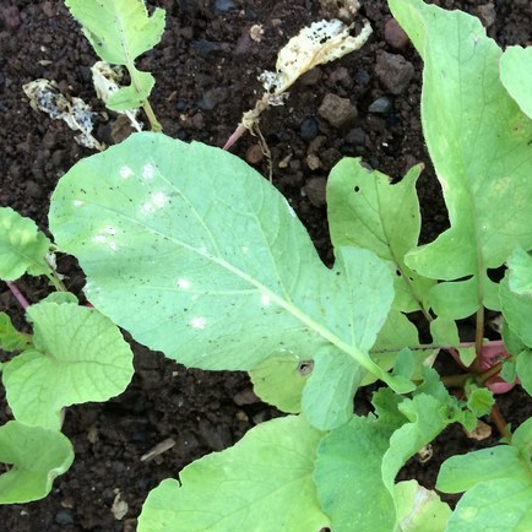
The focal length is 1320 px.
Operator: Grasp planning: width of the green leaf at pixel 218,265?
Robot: around 62 mm
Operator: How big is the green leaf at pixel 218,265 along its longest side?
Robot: around 120 mm
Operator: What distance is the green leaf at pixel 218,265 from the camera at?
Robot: around 418 mm
